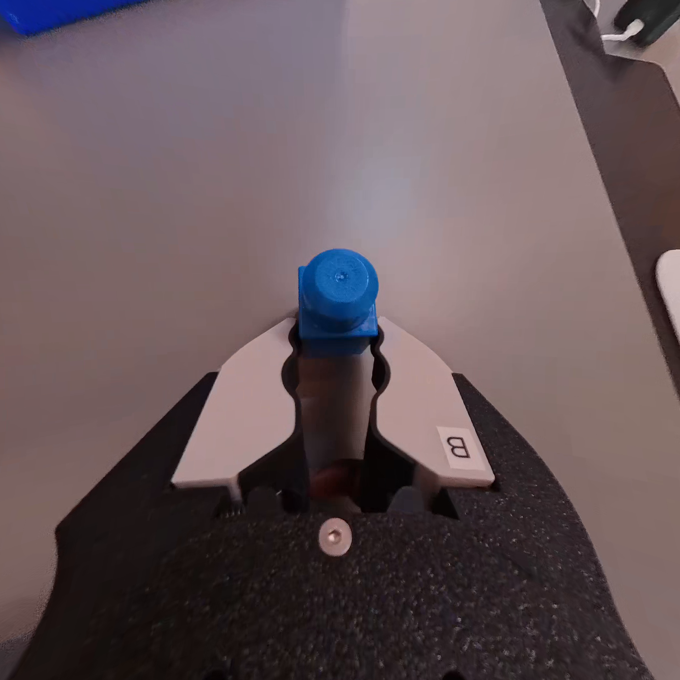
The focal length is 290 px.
> Give the depth of the lighter blue one-stud mega block seen at column 338, row 298 relative to the camera. No need to be exact. Don't use digits.
ninety-five millimetres
> For the log: distance between the grey mat seen at column 184, row 184 and the lighter blue one-stud mega block seen at column 338, row 298? No need to be exact. Don't use digits.
one hundred thirty-two millimetres
> closer one? the surface at column 59, row 264 / the grey mat seen at column 184, row 184
the surface at column 59, row 264
> What's the straight distance from the surface at column 177, row 153 over to the surface at column 377, row 122? No need to be exact. Don't use digits.
one hundred thirty-two millimetres
> does the surface at column 177, row 153 exceed 76 millimetres in distance from the camera
yep
> Of the surface at column 269, row 75 and the surface at column 615, row 532, which sits deeper in the scene?
the surface at column 269, row 75
> Could you check which is nearer to the camera, the surface at column 300, row 334 or the surface at column 584, row 214?
the surface at column 300, row 334
> Using depth, how far is the surface at column 584, row 214 from the surface at column 269, row 75? No need to be exact. Don't use digits.
two hundred forty-eight millimetres
